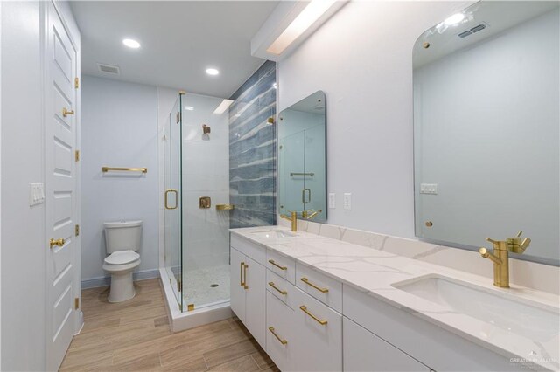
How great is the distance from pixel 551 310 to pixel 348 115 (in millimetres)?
1331

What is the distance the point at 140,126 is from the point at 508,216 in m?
3.82

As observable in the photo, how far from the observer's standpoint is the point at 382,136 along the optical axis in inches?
57.4

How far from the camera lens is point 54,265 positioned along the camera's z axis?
1556mm

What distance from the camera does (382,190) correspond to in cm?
146

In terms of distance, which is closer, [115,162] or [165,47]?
[165,47]

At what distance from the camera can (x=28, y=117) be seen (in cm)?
120

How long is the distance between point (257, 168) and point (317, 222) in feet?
3.68

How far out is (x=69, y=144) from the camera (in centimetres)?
193

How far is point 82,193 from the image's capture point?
10.1ft

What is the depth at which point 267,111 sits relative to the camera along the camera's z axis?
274cm

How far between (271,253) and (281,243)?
0.14 metres

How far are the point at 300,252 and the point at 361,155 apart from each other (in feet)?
2.42

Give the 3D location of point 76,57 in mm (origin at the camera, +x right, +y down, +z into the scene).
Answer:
(-1760, -1116, 2152)

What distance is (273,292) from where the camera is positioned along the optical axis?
1539mm

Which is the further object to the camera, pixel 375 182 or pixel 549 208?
pixel 375 182

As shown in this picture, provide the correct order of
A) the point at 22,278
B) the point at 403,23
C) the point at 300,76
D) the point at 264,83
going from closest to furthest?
the point at 22,278
the point at 403,23
the point at 300,76
the point at 264,83

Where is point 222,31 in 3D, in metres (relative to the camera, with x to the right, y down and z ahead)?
(-0.52, -1.40, 2.26)

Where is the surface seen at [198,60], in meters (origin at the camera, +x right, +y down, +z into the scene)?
(-0.91, -1.39, 2.76)

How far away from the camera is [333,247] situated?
1.54 meters

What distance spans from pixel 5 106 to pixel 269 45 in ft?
5.94

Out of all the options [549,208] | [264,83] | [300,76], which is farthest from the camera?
[264,83]

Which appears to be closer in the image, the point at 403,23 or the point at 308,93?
the point at 403,23
